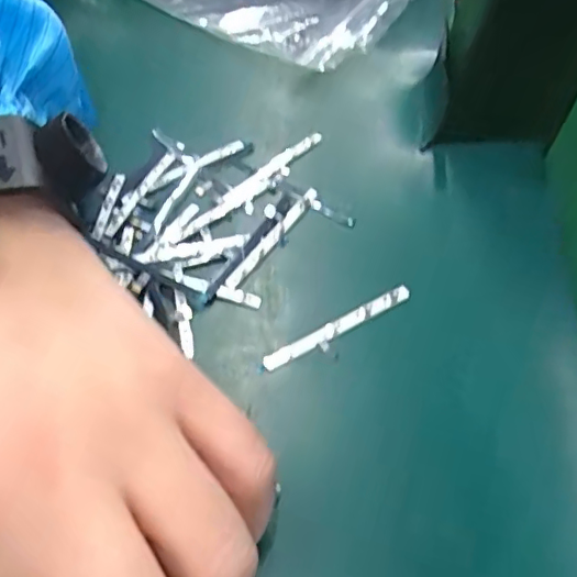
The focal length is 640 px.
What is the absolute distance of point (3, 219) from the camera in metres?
0.170

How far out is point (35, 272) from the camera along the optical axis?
0.167 m

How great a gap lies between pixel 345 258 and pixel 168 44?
0.625 ft

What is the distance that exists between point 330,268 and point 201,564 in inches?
5.00

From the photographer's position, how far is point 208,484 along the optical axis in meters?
0.147

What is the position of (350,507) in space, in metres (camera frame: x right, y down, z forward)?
(0.018, 0.064, 0.196)

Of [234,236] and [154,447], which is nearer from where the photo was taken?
[154,447]

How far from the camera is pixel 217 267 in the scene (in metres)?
0.235

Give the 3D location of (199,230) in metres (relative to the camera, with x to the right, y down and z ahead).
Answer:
(-0.035, -0.023, 0.246)

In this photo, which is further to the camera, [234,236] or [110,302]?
[234,236]

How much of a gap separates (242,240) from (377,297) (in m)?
0.055

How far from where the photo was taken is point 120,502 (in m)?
0.136

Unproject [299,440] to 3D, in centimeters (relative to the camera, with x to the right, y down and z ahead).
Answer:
(0.3, 4.8, 20.6)

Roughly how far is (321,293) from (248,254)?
1.23 inches

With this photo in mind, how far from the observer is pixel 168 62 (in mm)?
361

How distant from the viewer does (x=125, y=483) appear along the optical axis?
139 mm

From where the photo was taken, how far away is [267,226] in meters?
0.250

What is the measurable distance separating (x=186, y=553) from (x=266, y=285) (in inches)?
4.45

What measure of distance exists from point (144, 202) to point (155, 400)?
0.398 ft

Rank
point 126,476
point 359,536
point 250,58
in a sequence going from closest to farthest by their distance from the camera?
point 126,476, point 359,536, point 250,58

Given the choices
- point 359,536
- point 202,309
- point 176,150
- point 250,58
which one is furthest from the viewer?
point 250,58

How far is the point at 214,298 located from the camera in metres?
0.230

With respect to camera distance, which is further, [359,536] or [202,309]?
[202,309]
